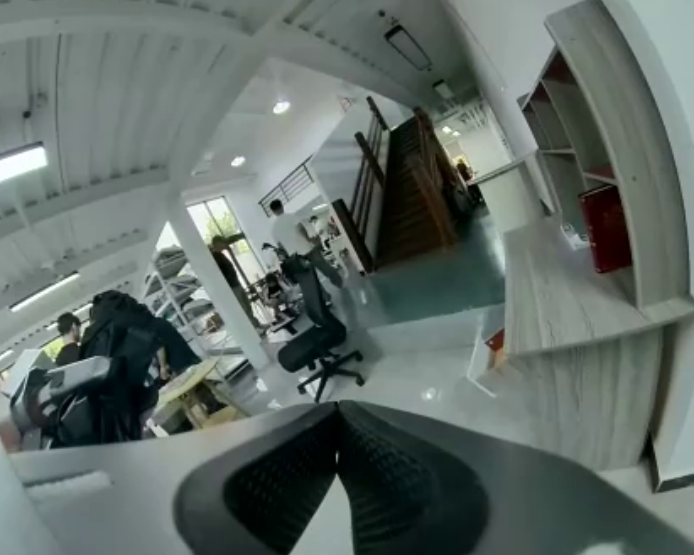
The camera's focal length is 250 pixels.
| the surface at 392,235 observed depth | 4.34 metres |
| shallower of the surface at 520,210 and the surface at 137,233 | the surface at 520,210 |
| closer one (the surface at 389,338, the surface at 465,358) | the surface at 465,358 |
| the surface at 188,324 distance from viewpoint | 3.27 metres |
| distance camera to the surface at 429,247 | 3.61 metres |
